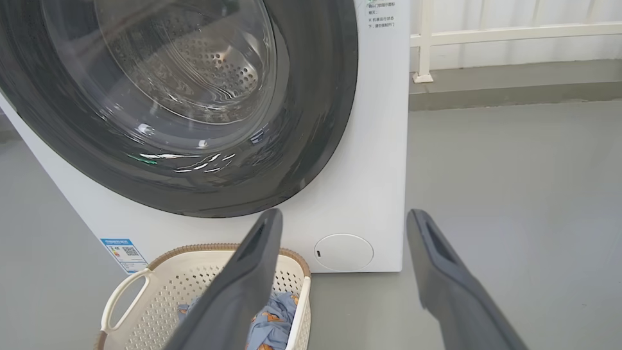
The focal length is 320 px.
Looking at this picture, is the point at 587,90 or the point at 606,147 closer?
the point at 606,147

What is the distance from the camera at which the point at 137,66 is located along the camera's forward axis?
1.447ft

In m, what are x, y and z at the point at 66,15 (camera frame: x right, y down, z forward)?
(-0.299, -0.195, 0.387)

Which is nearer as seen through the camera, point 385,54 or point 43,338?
point 385,54

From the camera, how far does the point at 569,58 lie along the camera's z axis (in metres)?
1.069

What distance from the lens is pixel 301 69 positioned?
0.333 meters

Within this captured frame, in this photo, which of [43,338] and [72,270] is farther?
[72,270]

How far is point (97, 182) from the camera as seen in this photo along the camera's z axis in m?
0.480

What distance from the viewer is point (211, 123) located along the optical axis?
0.461m

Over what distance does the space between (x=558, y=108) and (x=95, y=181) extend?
123.3cm

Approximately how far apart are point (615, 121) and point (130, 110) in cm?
121.0

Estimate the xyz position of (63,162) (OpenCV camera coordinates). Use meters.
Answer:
(-0.388, -0.020, 0.511)

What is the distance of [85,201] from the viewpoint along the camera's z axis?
561mm

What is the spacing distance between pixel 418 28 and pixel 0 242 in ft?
4.578

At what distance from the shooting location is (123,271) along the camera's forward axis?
0.709 meters

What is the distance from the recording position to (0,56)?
38.3cm

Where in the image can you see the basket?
(135,302)

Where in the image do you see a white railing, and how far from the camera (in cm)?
(566, 33), 93.0 cm

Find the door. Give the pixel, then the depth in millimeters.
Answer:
(321, 65), 320 millimeters

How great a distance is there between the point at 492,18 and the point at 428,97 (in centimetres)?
33.5
